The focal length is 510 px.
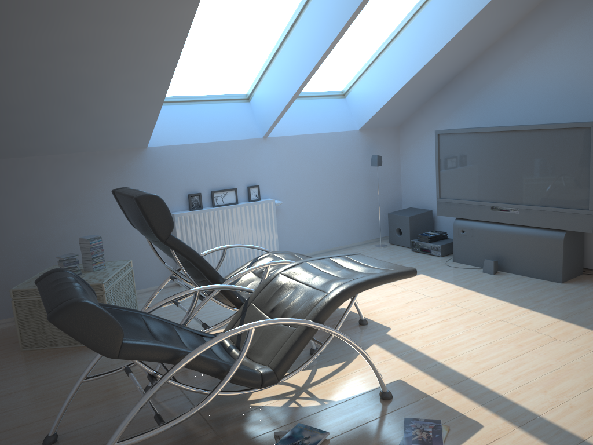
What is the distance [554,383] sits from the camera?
300 cm

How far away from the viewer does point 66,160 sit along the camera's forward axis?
4887 millimetres

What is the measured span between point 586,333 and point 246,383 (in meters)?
2.55

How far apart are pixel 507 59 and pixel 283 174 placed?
2.72 meters

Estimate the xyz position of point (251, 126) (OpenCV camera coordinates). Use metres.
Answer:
(-0.52, -1.10, 5.91)

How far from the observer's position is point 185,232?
544 cm

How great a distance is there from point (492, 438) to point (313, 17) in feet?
12.2

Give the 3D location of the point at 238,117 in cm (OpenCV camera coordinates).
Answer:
(-66, -121, 589)

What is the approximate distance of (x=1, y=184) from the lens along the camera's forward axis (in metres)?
4.63

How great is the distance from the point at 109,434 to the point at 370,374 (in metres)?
1.58

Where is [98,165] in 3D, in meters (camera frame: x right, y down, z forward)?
(-1.94, -0.56, 5.03)

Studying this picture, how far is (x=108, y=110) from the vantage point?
14.5ft

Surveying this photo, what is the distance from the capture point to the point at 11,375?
366 centimetres

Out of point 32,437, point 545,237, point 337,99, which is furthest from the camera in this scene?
point 337,99

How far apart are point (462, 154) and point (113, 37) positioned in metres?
3.59

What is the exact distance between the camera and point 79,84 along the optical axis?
13.0 ft

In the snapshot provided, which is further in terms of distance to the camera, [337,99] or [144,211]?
[337,99]

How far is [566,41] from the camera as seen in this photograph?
481 centimetres

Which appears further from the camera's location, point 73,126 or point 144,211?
point 73,126

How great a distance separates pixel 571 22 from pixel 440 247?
2.58m

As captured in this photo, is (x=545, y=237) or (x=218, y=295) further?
(x=545, y=237)

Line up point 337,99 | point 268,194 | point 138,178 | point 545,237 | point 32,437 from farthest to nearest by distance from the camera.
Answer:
point 337,99, point 268,194, point 138,178, point 545,237, point 32,437

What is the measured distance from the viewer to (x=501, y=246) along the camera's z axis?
5.17m
